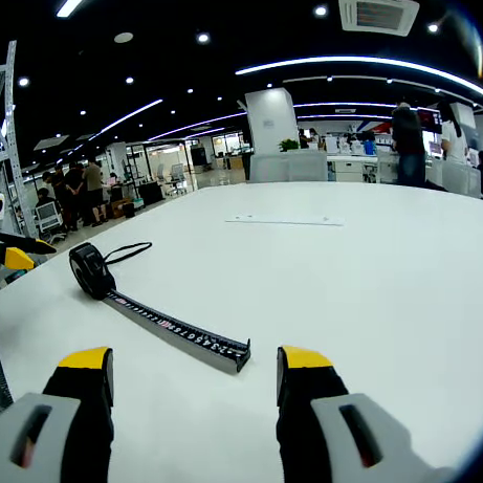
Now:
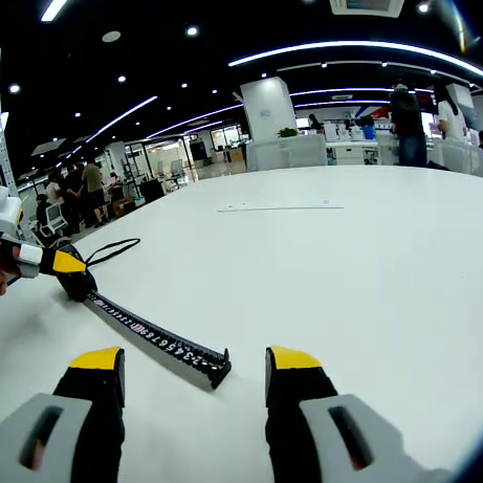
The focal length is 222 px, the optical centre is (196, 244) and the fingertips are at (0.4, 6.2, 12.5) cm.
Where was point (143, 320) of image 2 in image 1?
[168, 317]
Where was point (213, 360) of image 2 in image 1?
[237, 349]
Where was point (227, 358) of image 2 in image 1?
[249, 347]
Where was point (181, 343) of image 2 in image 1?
[208, 336]
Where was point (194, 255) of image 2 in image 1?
[207, 261]
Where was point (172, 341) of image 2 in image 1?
[199, 334]
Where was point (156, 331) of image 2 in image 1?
[183, 326]
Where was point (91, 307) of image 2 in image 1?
[112, 305]
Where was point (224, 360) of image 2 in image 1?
[246, 349]
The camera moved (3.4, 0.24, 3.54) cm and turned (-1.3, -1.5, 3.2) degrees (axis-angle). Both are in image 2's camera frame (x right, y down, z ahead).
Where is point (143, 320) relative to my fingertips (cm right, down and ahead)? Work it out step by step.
In image 1: (168, 317)
Lens distortion: too large to triangulate
Estimated depth ≈ 21.5 cm
Right of the camera ≈ -5.5 cm
Down from the camera ≈ 7.8 cm
From the fingertips = (right, down, depth) - fingertips = (-5.5, 7.8, 21.5) - (0.4, 6.2, 12.5) = (-5.9, 1.6, 9.0) cm
Would closing now pinch that exact spot? no
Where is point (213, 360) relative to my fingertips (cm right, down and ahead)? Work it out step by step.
In image 1: (237, 349)
Lens distortion: too large to triangulate
Estimated depth ≈ 14.5 cm
Right of the camera ≈ 1.2 cm
Down from the camera ≈ 8.4 cm
From the fingertips = (right, down, depth) - fingertips = (1.2, 8.4, 14.5) - (0.4, 6.2, 12.5) = (0.8, 2.2, 2.0) cm
Would closing now pinch that exact spot? no
